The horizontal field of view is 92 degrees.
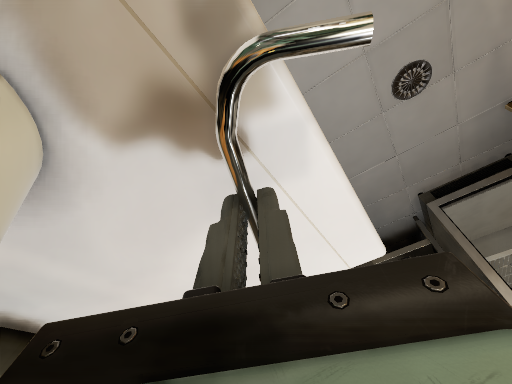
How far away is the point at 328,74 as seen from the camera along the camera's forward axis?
1.004 metres

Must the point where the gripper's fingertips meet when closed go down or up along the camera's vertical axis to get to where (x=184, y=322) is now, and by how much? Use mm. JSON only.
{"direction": "down", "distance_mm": 23}

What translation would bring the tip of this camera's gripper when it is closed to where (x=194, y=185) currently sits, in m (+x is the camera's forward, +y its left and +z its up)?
(0.055, 0.049, 0.013)

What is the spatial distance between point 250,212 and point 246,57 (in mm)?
84

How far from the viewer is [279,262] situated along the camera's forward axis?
88mm

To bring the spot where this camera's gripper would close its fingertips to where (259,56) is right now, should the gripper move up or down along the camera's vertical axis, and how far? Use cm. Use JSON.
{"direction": "up", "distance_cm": 5.5}

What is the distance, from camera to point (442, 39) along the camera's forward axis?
958 mm

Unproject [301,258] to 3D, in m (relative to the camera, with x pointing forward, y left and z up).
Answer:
(0.306, -0.056, -0.082)

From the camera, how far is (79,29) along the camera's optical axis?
0.128 m

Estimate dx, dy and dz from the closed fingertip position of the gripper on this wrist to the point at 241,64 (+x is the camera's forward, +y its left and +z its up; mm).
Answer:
(-64, 3, 53)

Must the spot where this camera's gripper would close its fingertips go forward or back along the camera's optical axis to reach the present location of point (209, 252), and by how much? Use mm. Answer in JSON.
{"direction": "back", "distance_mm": 50}

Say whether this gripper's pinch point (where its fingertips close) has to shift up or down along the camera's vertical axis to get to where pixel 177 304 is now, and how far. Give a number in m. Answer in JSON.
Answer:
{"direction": "down", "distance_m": 0.021}

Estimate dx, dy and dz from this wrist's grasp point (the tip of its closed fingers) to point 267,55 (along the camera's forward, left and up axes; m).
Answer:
(-0.067, -0.006, 0.055)

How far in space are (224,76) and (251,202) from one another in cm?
7.0

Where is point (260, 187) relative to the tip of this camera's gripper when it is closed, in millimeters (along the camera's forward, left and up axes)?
(64, -6, 12)

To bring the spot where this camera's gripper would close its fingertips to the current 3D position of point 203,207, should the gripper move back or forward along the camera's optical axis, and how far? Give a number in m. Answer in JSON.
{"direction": "forward", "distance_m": 0.074}

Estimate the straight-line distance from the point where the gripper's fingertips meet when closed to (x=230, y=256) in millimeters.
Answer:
58

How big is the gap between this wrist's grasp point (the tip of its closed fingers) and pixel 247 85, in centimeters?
7.5

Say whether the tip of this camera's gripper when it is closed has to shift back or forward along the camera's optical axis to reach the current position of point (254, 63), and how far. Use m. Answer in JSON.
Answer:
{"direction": "back", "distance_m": 0.065}
